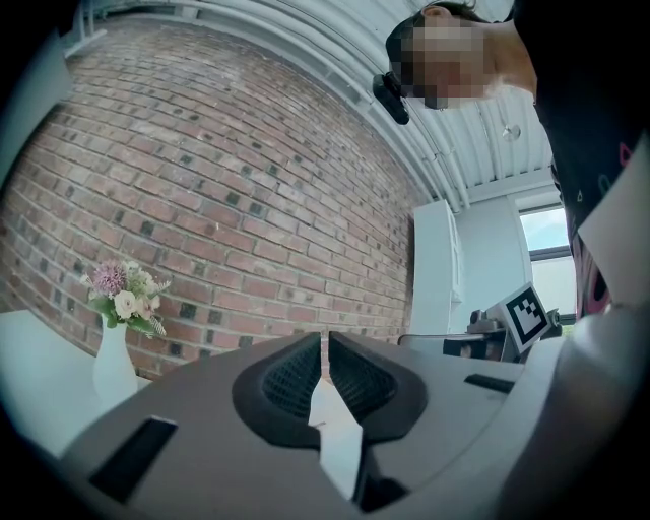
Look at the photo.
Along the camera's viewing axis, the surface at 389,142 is 50 inches out.
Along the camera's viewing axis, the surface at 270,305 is 19 inches out.
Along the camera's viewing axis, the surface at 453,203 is 67 inches out.
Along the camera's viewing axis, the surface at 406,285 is 43 inches out.
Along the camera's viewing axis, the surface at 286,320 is 20 inches out.
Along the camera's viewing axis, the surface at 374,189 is 37 inches out.
